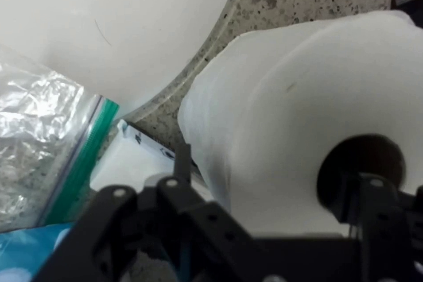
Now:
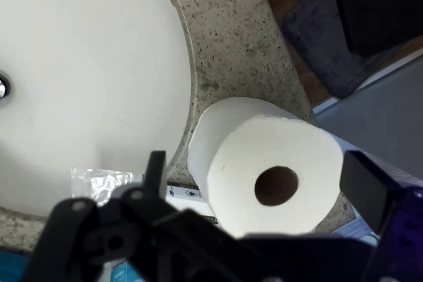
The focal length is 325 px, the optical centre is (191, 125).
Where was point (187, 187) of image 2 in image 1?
[163, 145]
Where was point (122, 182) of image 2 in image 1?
[62, 96]
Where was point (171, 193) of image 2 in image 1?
[137, 139]
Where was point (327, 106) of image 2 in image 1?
hidden
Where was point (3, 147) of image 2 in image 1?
out of view
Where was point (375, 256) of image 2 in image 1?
on the gripper
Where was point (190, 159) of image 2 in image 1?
[190, 97]
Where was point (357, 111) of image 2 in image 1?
hidden
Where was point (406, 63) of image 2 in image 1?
hidden
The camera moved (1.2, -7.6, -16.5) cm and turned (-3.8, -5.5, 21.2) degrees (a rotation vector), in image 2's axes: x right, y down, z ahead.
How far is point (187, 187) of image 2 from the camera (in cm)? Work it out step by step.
In image 1: (163, 145)
Lens distortion: small
Without the rotation = (163, 145) rotated by (3.8, 5.5, -21.2) degrees = (199, 127)
Shift in y = 127 − 187 = -60 px
Pixels from centre = 127 − 125 = 2 px
Depth = (focal length × move down − pixels from centre × move ahead) ÷ shift = (325 × (-7.6) − 2 × (-16.5)) ÷ (-60) = (-2470 − (-33)) ÷ (-60) = -2437 ÷ (-60) = 40.6 cm
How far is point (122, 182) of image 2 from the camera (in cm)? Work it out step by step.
In image 1: (62, 96)
Lens distortion: small
Without the rotation = (62, 96) rotated by (3.8, 5.5, -21.2) degrees = (90, 118)
Shift in y = 118 − 182 = -64 px
Pixels from centre = 118 − 125 = -7 px
Depth = (focal length × move down − pixels from centre × move ahead) ÷ shift = (325 × (-7.6) − (-7) × (-16.5)) ÷ (-64) = (-2470 − 115.5) ÷ (-64) = -2585.5 ÷ (-64) = 40.4 cm
